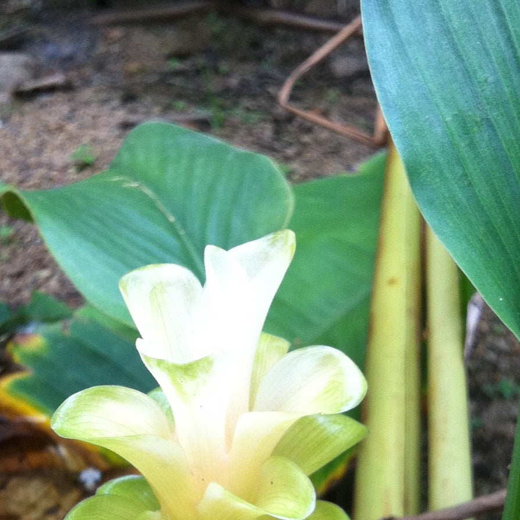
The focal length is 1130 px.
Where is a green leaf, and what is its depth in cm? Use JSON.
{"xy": [156, 210], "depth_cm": 48.6}
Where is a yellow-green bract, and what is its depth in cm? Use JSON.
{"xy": [219, 497], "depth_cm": 29.7}
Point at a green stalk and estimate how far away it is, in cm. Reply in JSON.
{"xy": [449, 490], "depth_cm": 44.0}
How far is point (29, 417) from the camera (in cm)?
47.8
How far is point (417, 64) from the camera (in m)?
0.320
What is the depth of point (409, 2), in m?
0.323
